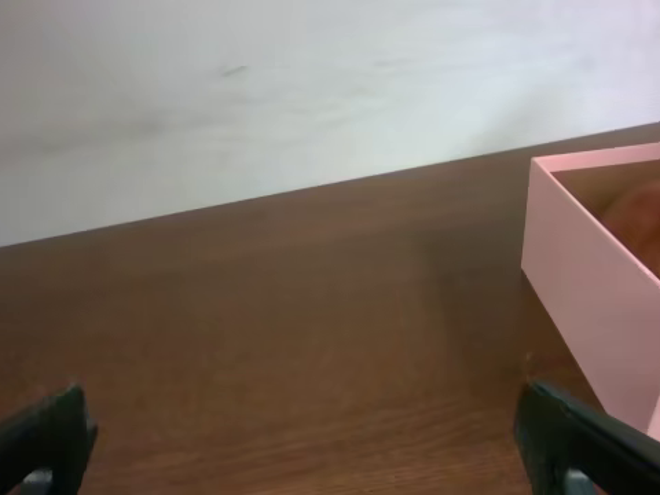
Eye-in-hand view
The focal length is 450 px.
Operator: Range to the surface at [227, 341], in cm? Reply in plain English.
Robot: It's about 37.3 cm away.
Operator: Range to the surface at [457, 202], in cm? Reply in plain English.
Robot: It's about 52.6 cm away.
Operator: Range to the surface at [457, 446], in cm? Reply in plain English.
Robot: It's about 26.6 cm away.
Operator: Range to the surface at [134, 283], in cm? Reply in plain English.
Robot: It's about 47.3 cm away.
